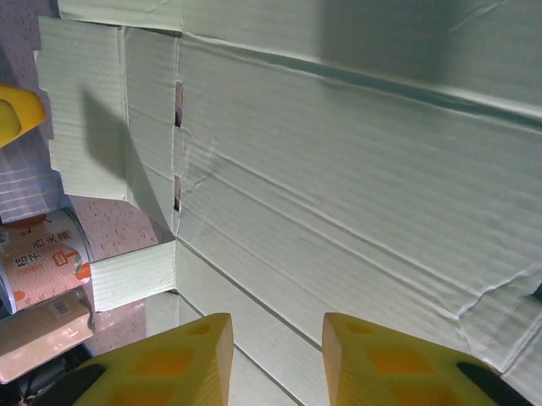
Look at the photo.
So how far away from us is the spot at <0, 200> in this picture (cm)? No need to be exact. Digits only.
48
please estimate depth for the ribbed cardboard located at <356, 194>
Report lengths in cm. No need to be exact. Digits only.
10
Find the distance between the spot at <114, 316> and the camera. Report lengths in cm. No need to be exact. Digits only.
30
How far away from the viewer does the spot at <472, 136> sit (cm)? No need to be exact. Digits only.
8
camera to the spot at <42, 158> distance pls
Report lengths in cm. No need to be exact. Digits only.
31
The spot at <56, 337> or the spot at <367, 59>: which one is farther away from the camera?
spot at <56, 337>
